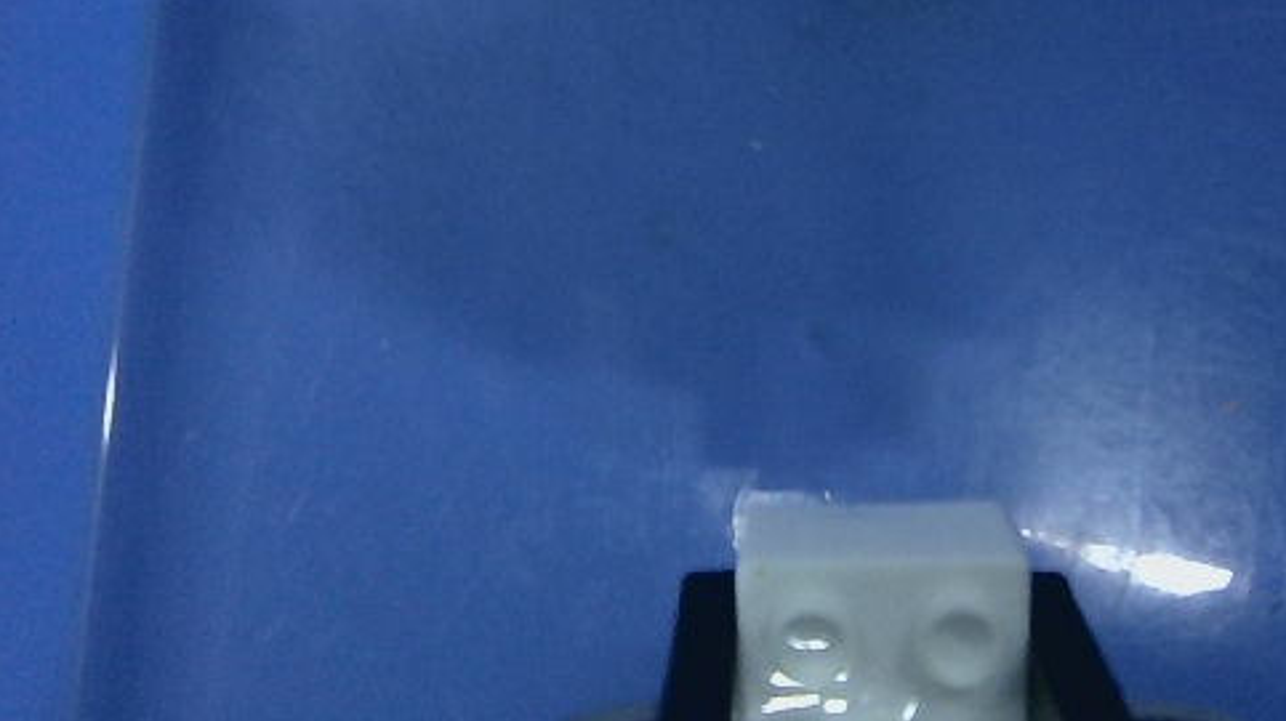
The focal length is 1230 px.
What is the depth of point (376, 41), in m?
0.200
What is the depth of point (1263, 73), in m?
0.199
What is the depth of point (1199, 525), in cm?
20.9
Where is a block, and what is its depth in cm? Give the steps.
Position in the image: (879, 613)
Edge pixels: (739, 663), (1024, 667)
Size in the image = √((1024 - 739)² + (667 - 663)²) = 285 px
True size ≈ 3.1 cm
Depth = focal length × true size / size in the image = 1230 × 3.1 / 285 = 13.4 cm
